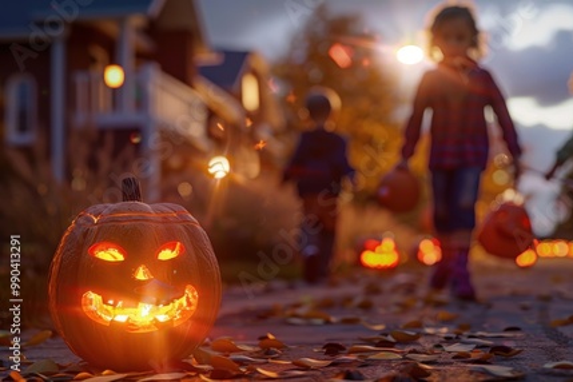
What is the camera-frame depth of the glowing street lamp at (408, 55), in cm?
710.5
